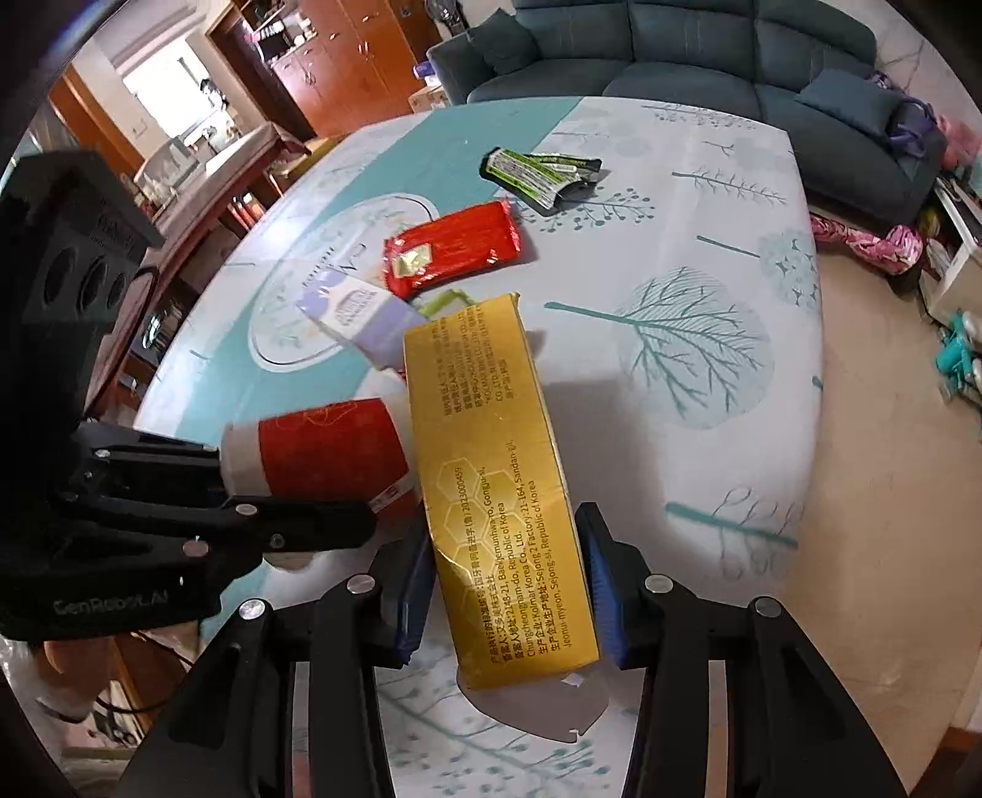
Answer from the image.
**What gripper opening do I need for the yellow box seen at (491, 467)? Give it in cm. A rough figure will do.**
It measures about 4 centimetres.

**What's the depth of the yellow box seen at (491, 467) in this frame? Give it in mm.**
Somewhere near 103 millimetres.

